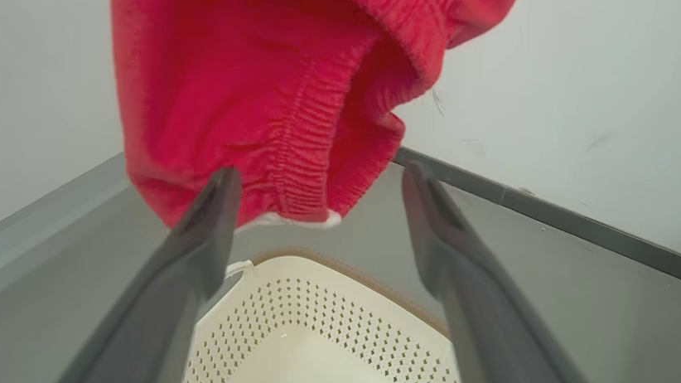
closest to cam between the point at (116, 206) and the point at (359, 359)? It looks like the point at (359, 359) is nearer.
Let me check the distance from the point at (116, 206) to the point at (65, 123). Somewhere around 21.2cm.
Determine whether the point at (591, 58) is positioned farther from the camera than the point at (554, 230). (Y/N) N.
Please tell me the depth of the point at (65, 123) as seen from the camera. Its depth is about 70.1cm.
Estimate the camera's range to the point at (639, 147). Around 67.8cm.
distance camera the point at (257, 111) 14.7cm from the camera.
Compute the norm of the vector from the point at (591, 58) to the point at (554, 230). 34.2cm or so.
